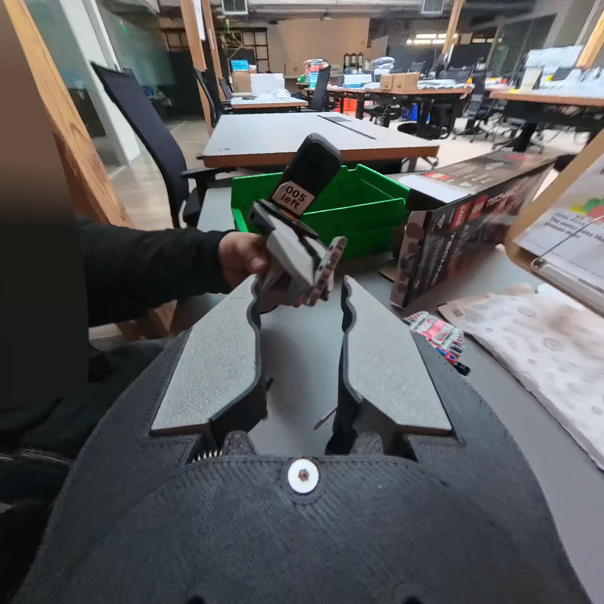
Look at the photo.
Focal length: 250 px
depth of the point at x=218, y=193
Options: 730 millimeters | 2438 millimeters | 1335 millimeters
730 millimeters
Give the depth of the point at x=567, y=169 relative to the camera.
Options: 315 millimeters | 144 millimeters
315 millimeters
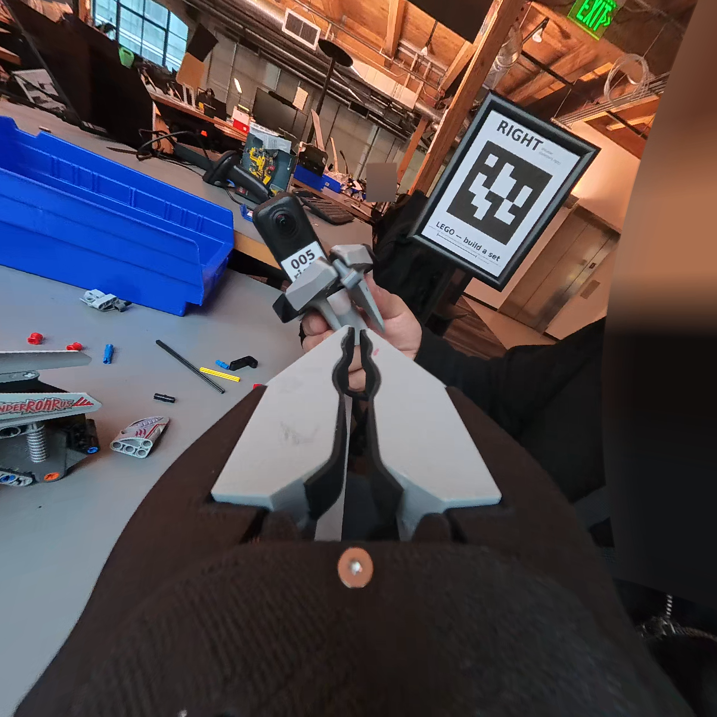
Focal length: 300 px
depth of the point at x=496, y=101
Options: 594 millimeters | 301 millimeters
594 millimeters
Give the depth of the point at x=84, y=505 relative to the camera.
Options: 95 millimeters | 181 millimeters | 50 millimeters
181 millimeters
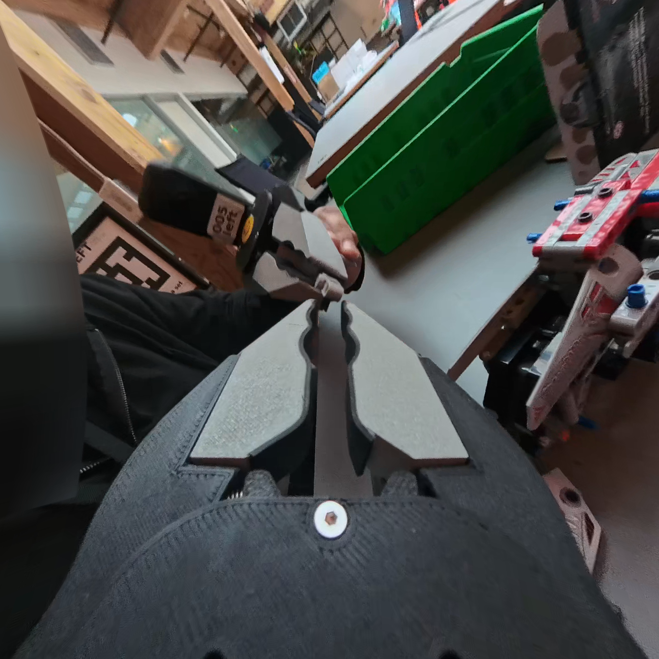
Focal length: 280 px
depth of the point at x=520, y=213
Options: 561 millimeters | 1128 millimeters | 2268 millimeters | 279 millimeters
279 millimeters
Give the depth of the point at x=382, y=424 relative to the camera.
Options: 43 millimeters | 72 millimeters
72 millimeters
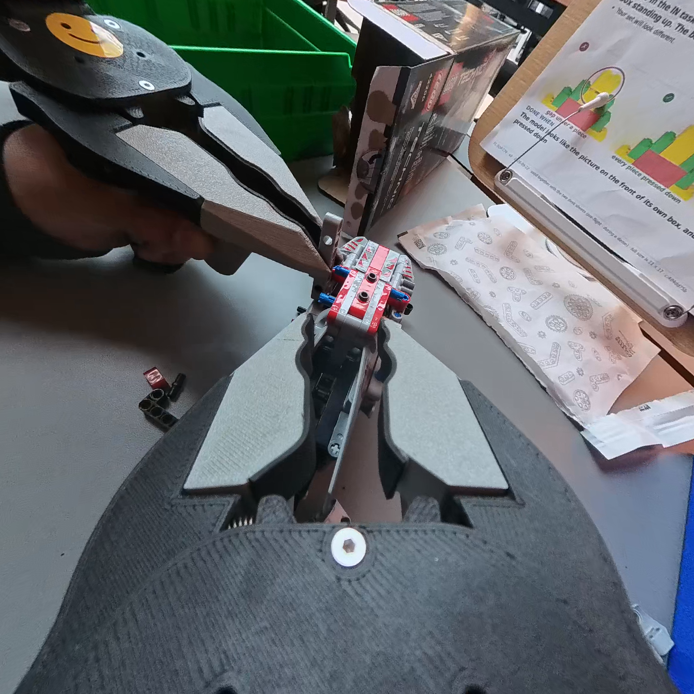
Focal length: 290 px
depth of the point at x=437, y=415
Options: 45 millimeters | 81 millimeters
81 millimeters
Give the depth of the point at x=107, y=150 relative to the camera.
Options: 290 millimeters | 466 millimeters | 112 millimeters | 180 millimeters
112 millimeters
